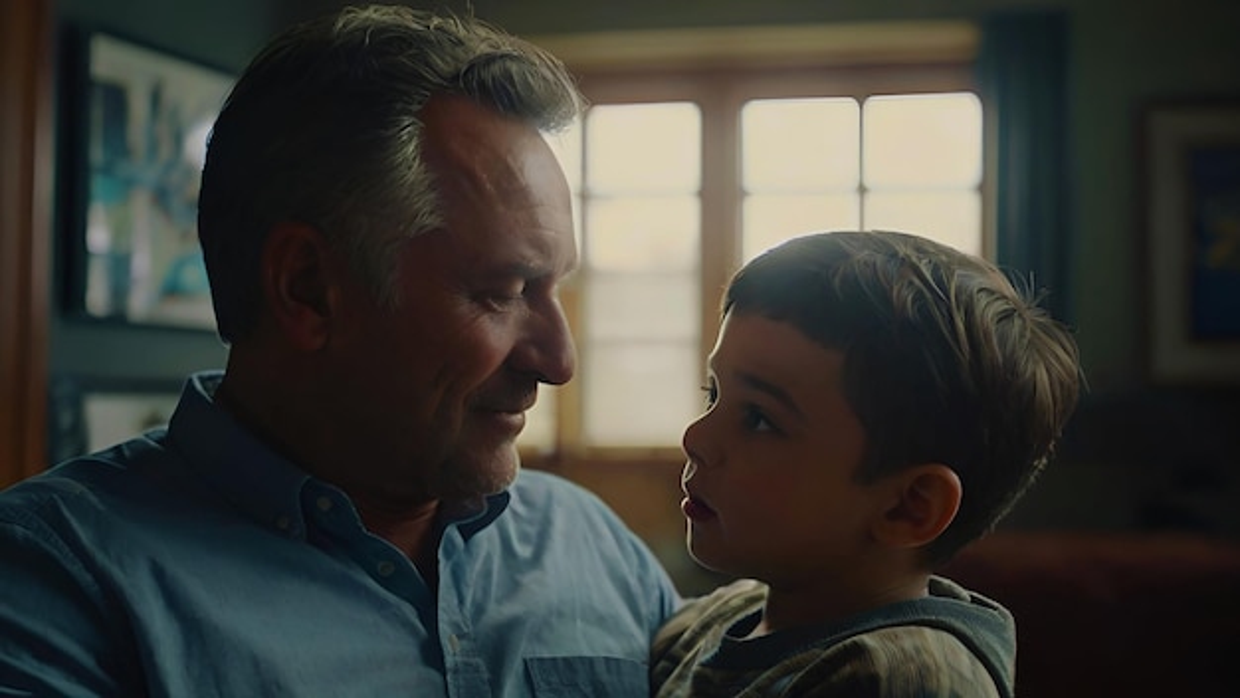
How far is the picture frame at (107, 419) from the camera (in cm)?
387.1
